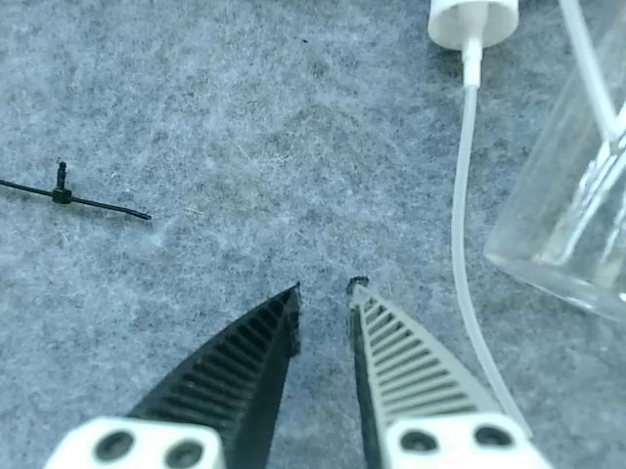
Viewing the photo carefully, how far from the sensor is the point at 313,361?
0.136m

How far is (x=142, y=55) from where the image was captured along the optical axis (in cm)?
15.3

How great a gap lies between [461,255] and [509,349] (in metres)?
0.029

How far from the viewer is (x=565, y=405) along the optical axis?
119 mm

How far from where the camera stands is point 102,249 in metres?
0.153

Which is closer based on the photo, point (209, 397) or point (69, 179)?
point (209, 397)

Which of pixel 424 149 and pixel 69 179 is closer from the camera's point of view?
pixel 424 149

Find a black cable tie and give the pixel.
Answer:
(64, 195)

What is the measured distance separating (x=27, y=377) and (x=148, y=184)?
8.2 centimetres

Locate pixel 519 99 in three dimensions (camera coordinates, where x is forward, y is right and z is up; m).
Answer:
(0.127, 0.059, 0.038)

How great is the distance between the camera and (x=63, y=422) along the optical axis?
153 mm

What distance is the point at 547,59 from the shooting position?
0.126m

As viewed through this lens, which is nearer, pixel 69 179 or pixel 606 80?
pixel 606 80

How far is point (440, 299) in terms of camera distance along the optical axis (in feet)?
0.423

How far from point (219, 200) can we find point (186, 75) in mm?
44

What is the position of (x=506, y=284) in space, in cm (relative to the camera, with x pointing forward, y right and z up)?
(12.5, 5.5, -1.4)

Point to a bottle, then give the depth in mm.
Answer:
(577, 216), 121 mm

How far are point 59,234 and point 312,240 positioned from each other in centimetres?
9.2

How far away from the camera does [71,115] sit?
0.158m
